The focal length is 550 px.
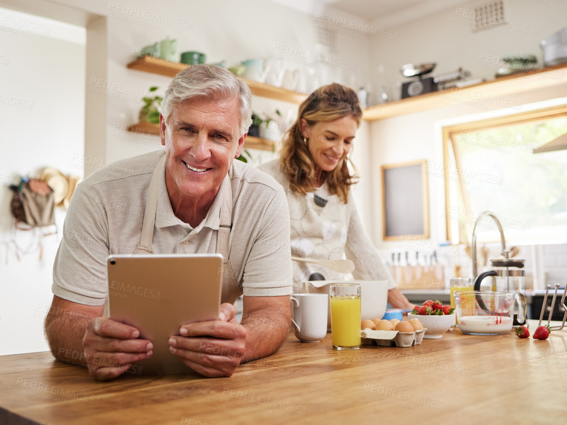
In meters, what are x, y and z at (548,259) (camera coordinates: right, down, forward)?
(1.98, 0.35, 4.15)

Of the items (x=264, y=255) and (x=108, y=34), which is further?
(x=108, y=34)

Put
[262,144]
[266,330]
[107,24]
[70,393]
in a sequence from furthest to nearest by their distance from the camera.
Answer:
[262,144] > [107,24] > [266,330] > [70,393]

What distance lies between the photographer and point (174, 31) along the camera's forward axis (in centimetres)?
381

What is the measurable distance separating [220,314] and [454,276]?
3.70 metres

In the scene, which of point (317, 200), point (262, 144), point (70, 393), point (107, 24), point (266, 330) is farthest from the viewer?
point (262, 144)

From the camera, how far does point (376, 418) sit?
0.76 meters

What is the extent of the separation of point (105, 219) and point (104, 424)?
0.74 meters

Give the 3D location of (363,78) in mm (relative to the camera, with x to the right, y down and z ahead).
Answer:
(768, -1279, 5300)

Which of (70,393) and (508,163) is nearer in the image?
(70,393)

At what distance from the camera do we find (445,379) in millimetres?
1003

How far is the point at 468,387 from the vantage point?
3.07ft

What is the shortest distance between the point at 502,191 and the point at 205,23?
109 inches

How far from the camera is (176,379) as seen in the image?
3.39 feet

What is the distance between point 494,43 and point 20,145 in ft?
13.3

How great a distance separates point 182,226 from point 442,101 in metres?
3.60

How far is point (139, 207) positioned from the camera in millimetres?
1440

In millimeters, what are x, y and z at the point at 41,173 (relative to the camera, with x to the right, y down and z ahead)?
(-2149, -344, 4911)

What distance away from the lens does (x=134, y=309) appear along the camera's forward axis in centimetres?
102

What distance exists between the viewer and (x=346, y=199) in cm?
234

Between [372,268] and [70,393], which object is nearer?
[70,393]

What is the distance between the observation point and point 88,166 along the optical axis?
137 inches

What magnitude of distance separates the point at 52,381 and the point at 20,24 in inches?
186
